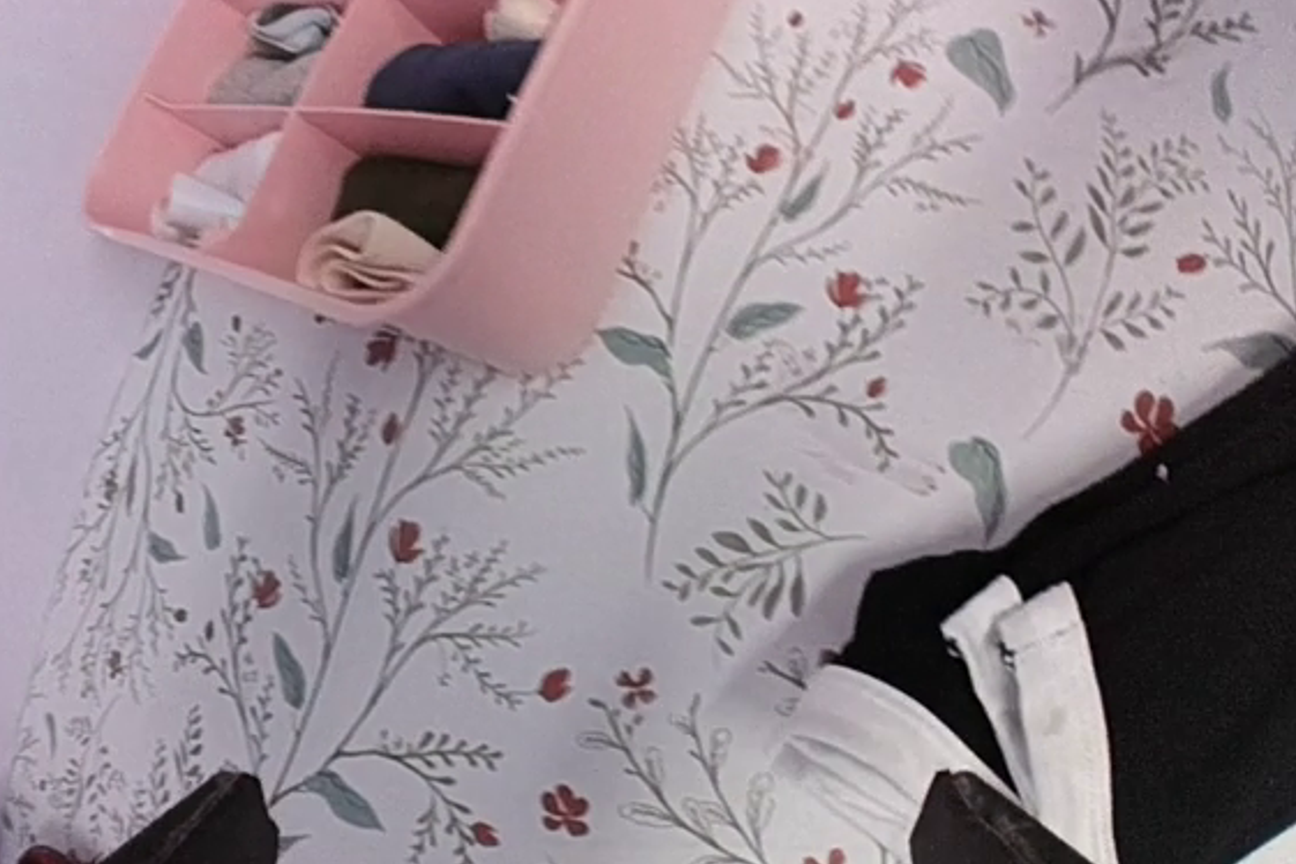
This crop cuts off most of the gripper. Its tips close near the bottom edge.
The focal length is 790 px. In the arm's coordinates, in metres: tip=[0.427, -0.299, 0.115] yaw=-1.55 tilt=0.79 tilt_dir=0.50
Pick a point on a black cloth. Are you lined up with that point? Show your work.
Black cloth: pixel (1195, 560)
Going straight down, the gripper lands at: (783, 716)
Error right in the image ~ 0.107 m
Error up in the image ~ 0.032 m
Image right, in the arm's axes = (cos(yaw), sin(yaw)) = (cos(-1.55), sin(-1.55)) = (0.021, -1.000)
Image up, in the arm's axes = (-sin(yaw), cos(yaw)) = (1.000, 0.021)
Move = error right * image right + error up * image up = 0.107 * (0.021, -1.000) + 0.032 * (1.000, 0.021) = (0.034, -0.106) m
Target = tip + move = (0.427, -0.299) + (0.034, -0.106) = (0.461, -0.405) m
Distance to move = sqrt(0.034**2 + (-0.106)**2) = 0.111 m
Lined up (within 0.02 m)? 0.111 >= 0.02, so no
